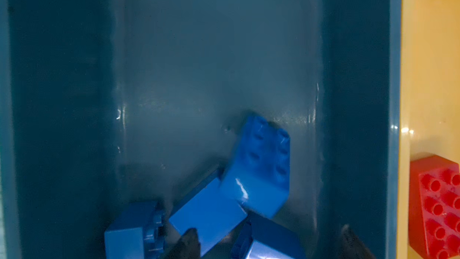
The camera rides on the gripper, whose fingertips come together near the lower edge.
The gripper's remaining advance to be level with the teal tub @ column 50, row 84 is 1.7in.
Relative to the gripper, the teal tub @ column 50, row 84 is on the left.
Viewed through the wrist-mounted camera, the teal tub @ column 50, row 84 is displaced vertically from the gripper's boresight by 1.7in up.
